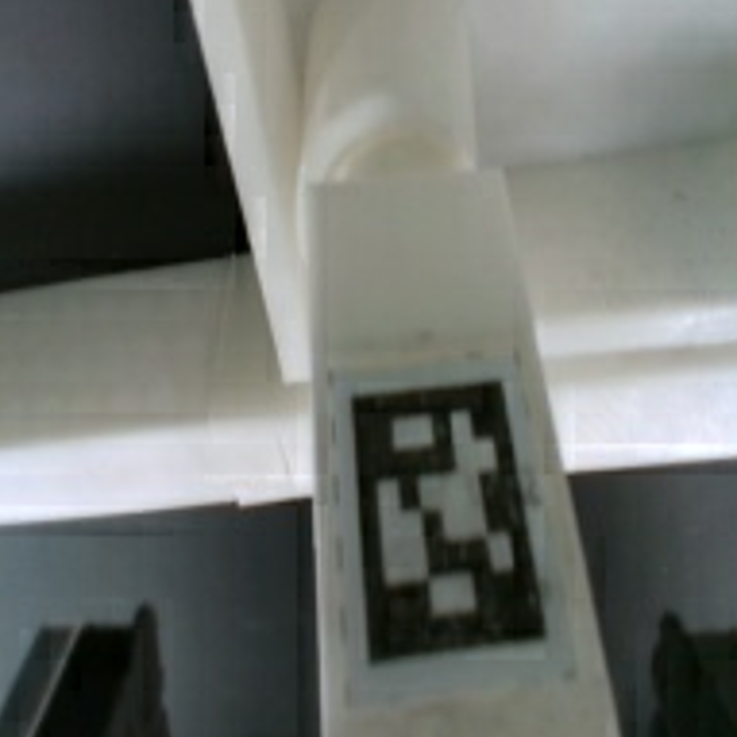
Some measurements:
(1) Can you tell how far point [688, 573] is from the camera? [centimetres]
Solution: 23.0
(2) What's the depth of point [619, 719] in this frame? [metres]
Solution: 0.301
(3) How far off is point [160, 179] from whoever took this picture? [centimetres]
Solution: 14.7
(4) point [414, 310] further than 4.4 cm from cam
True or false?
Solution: true
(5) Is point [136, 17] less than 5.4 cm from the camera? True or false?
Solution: false
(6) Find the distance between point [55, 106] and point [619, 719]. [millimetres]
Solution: 284
